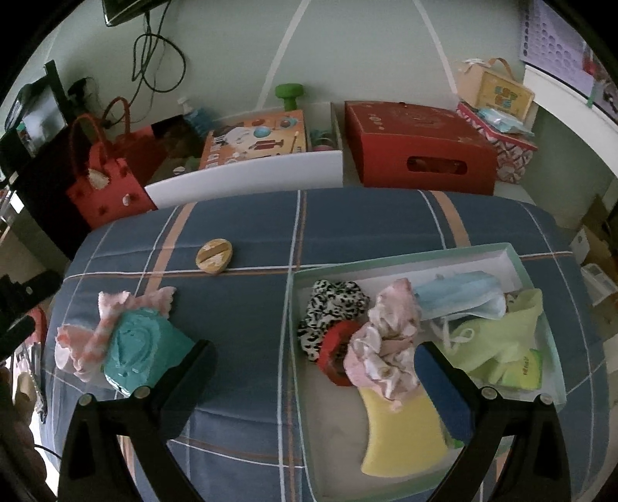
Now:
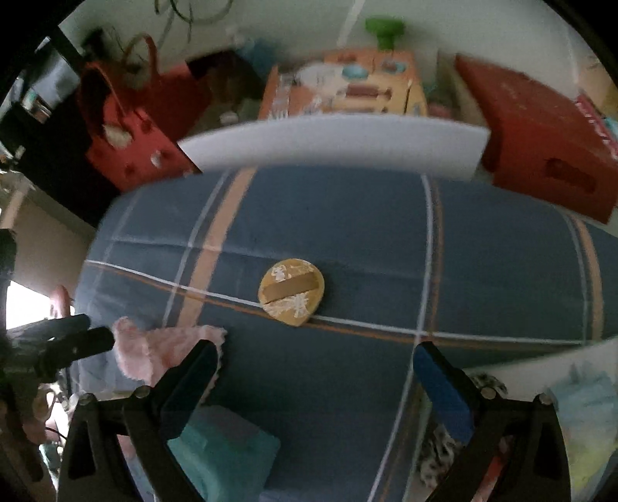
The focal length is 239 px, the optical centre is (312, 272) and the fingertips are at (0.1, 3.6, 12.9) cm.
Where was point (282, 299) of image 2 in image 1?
[208, 259]
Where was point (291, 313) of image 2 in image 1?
[213, 264]
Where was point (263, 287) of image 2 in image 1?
[198, 255]
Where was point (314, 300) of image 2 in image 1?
[226, 255]
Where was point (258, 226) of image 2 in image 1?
[195, 231]
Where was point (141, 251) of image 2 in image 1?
[116, 259]
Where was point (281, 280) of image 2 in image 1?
[208, 249]
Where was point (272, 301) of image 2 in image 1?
[203, 260]
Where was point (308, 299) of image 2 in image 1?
[222, 255]
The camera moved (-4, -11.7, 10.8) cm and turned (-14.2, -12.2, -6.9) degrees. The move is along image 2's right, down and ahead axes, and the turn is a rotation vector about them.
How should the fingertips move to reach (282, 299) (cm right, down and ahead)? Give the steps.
Match in image 1: (208, 259)
Lens distortion: small
With the camera's turn undone = (208, 259) rotated by (14.2, 12.2, 6.9) degrees = (266, 191)
Parallax in y = 191 - 299 = -108 px
Pixels from centre = 191 - 272 = -81 px
Depth = (focal length * move down - pixels from centre * move ahead) / parallax = (239 * (-11.7) - (-81) * 10.8) / (-108) = (-2796.3 - (-874.8)) / (-108) = -1921.5 / (-108) = 17.8 cm
Right of the camera = (x - centre x) * depth / focal length = (282 - 312) * 17.8 / 239 = -2.2 cm
Down from the camera = (y - centre y) * depth / focal length = (299 - 272) * 17.8 / 239 = 2.0 cm
From the fingertips = (right, down, depth) - fingertips = (-2.2, 2.0, 17.8) - (0.1, 3.6, 12.9) = (-2.3, -1.6, 4.9) cm
Is that point where the fingertips would close? no
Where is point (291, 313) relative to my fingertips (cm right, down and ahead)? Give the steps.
Match in image 1: (213, 264)
Lens distortion: small
With the camera's turn undone = (213, 264) rotated by (14.2, 12.2, 6.9) degrees = (271, 196)
Parallax in y = 196 - 313 = -117 px
Pixels from centre = 196 - 272 = -76 px
Depth = (focal length * move down - pixels from centre * move ahead) / parallax = (239 * (-11.7) - (-76) * 10.8) / (-117) = (-2796.3 - (-820.8)) / (-117) = -1975.5 / (-117) = 16.9 cm
Right of the camera = (x - centre x) * depth / focal length = (291 - 312) * 16.9 / 239 = -1.5 cm
Down from the camera = (y - centre y) * depth / focal length = (313 - 272) * 16.9 / 239 = 2.9 cm
From the fingertips = (right, down, depth) - fingertips = (-1.5, 2.9, 16.9) - (0.1, 3.6, 12.9) = (-1.6, -0.7, 4.0) cm
Is that point where the fingertips would close? no
